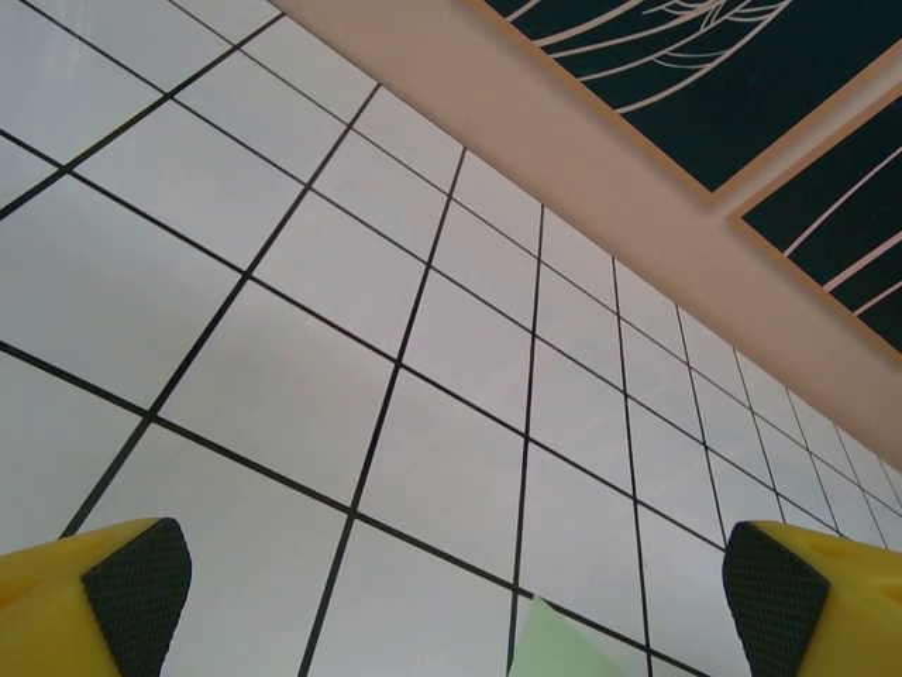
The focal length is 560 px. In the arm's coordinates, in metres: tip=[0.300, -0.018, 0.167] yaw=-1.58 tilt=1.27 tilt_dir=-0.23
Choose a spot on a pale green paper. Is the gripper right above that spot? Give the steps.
Pale green paper: at (553, 649)
Going straight down, the gripper lands: below the picture
Offset right in the picture ≈ 0.172 m
Offset up in the picture ≈ 0.038 m
Picture right, in the arm's axes = (cos(yaw), sin(yaw)) = (cos(-1.58), sin(-1.58)) = (-0.009, -1.000)
Picture up, in the arm's axes = (-sin(yaw), cos(yaw)) = (1.000, -0.009)
Move = offset right × picture right + offset up × picture up = 0.172 × (-0.009, -1.000) + 0.038 × (1.000, -0.009) = (0.036, -0.172) m
Goal = tip + move = (0.300, -0.018) + (0.036, -0.172) = (0.336, -0.190) m
Length of the move = √(0.036² + (-0.172)²) = 0.176 m
Lined up (within 0.02 m)? 0.176 ≥ 0.02, so no
